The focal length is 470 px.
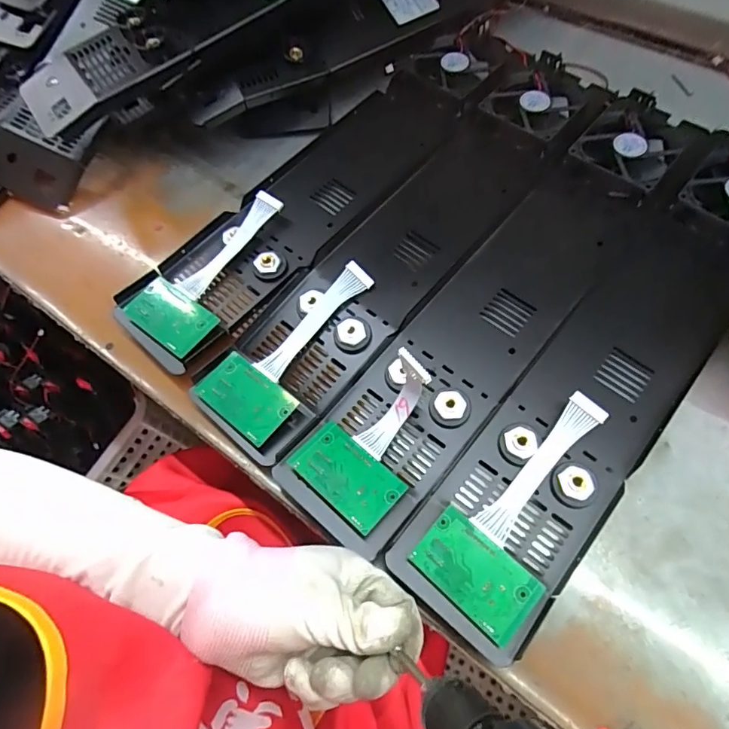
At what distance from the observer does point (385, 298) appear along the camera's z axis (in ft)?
1.292

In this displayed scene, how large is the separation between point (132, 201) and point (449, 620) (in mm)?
487

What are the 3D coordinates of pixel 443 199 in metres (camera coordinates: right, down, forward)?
(0.072, -0.151, 0.429)

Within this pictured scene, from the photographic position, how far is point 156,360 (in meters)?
0.391

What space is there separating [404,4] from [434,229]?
0.292 m

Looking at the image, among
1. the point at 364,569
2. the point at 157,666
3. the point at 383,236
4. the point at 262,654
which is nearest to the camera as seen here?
the point at 157,666

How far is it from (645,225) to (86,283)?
50.7 centimetres

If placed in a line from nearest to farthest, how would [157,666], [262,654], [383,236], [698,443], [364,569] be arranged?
[157,666], [262,654], [364,569], [698,443], [383,236]

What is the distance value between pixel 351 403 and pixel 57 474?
204 millimetres

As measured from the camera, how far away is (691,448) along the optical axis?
33.2 cm

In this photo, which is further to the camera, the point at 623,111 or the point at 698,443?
the point at 623,111

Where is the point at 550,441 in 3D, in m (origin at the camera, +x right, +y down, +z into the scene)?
(0.130, 0.054, 0.322)

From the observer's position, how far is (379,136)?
0.460 meters

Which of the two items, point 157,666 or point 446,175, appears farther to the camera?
point 446,175

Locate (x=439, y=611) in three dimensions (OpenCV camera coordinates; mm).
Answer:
(47, 153, 287)

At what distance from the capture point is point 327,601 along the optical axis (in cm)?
25.0

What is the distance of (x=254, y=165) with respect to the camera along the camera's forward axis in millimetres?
503

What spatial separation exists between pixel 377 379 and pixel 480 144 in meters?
0.257

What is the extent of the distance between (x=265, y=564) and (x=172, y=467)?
0.288 meters

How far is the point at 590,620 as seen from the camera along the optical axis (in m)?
0.293

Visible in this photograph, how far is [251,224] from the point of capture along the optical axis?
43.0 centimetres

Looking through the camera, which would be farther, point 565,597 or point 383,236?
point 383,236

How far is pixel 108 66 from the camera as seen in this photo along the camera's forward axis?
1.451 ft
